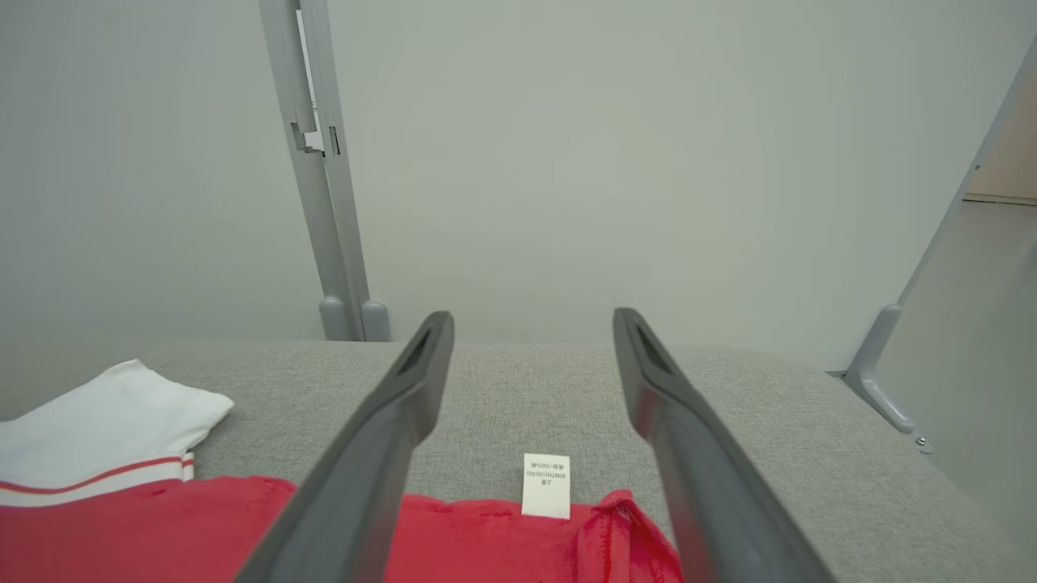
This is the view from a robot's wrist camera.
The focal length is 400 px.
**Question:** i wonder if the small white label is wider than 0.01 meters
True or false?
**Answer:** true

